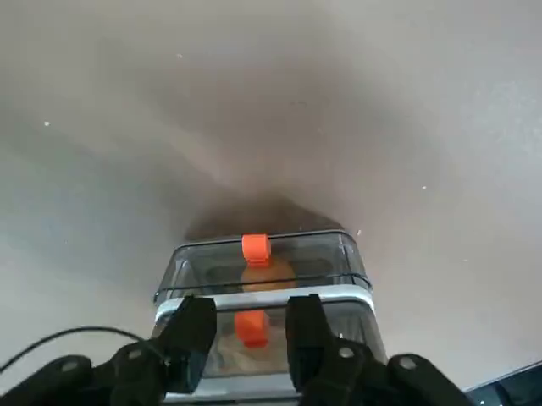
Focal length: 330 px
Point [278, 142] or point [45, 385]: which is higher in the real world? point [45, 385]
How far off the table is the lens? around 17.5 cm
